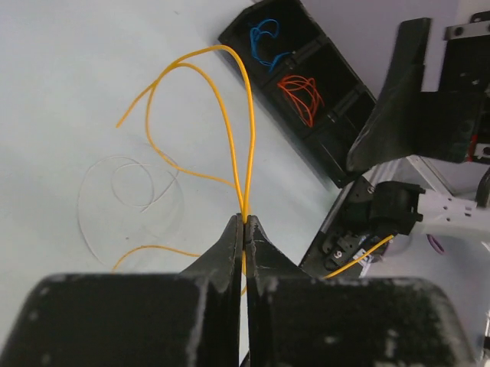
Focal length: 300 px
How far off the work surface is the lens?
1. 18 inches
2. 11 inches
1. 18 inches
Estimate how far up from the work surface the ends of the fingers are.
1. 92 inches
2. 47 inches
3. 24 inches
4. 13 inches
4. 13 inches
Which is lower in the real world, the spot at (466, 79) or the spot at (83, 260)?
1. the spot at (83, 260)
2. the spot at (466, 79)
1. the spot at (83, 260)
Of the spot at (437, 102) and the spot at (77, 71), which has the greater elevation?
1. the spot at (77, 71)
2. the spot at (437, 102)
2. the spot at (437, 102)
